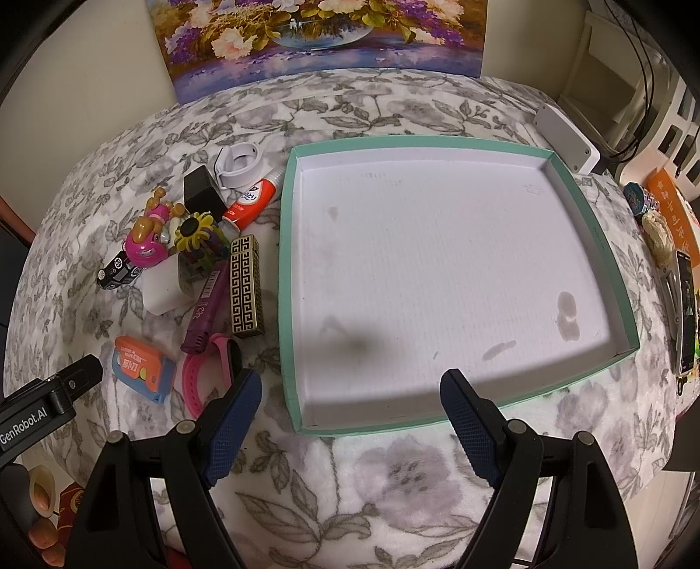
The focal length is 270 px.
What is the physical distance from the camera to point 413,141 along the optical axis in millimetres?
214

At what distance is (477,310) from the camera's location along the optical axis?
0.179m

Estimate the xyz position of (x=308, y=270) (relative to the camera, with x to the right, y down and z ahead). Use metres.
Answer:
(-0.030, -0.023, 0.198)

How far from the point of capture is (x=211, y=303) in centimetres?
17.7

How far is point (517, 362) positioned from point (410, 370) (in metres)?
0.081

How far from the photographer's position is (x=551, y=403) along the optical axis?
0.492ft

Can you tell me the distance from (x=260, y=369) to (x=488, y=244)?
202 mm

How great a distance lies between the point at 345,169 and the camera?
234mm

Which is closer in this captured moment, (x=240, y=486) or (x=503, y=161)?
(x=240, y=486)

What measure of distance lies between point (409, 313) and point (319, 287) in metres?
0.066

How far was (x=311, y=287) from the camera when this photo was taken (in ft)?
0.635

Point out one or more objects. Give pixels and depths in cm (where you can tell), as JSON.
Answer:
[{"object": "teal-rimmed tray", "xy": [287, 262], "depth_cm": 18.0}, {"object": "pink watch band", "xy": [199, 381]}, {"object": "flower painting", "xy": [323, 34]}]

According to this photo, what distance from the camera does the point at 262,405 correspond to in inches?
6.63

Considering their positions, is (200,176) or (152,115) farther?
(152,115)

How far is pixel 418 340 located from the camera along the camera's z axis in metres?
0.175

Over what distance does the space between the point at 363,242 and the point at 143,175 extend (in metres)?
0.331

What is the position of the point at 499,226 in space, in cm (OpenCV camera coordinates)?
(13.2, -6.5, 20.2)

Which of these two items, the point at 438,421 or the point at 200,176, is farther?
the point at 200,176
